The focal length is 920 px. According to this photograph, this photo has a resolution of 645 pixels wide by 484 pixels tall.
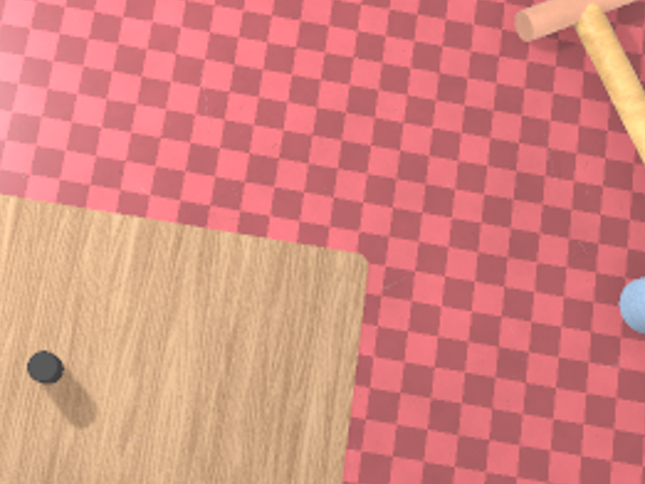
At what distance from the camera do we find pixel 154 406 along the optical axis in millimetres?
696

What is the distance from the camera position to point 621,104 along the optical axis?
2.603 feet

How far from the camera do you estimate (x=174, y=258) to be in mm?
719

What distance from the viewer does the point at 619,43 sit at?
79.7cm

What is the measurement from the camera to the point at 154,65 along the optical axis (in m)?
0.747

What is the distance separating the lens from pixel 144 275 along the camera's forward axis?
2.338 ft
